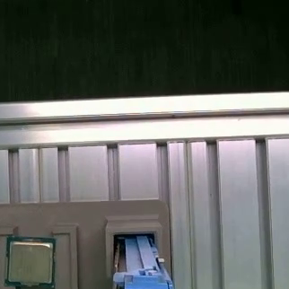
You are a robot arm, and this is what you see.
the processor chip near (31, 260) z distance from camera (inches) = 10.2
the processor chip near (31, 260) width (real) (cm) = 3.5
